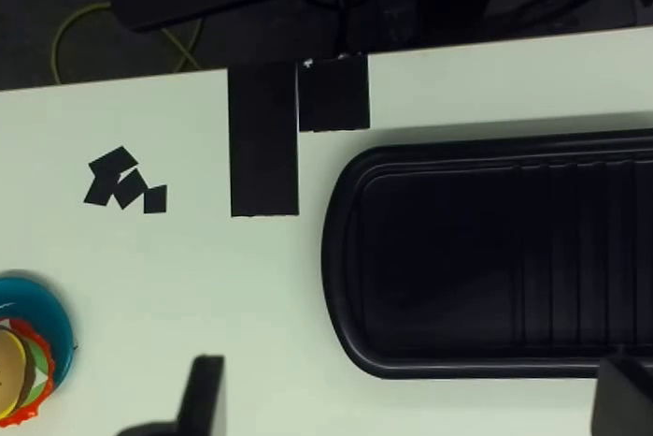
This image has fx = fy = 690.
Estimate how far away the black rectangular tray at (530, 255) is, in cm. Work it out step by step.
True size ≈ 14.9 cm
Edge pixels: (535, 137), (536, 376)
Size in pixels = sqrt((536 - 535)^2 + (376 - 137)^2) = 239 px
Depth = focal length * true size / size in pixels = 690 * 14.9 / 239 = 43.0 cm
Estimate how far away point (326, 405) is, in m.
0.489
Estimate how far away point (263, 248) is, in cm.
48.6
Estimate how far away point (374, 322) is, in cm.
46.9
